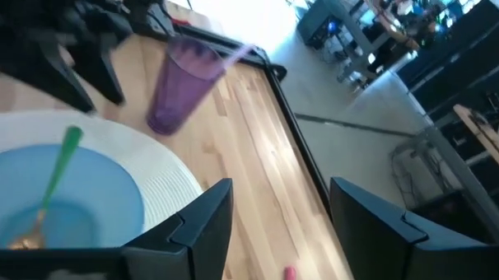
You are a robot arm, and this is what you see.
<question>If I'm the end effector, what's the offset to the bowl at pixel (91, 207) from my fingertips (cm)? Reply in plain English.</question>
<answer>It needs 23.0 cm left, 13.7 cm down and 19.7 cm forward.</answer>
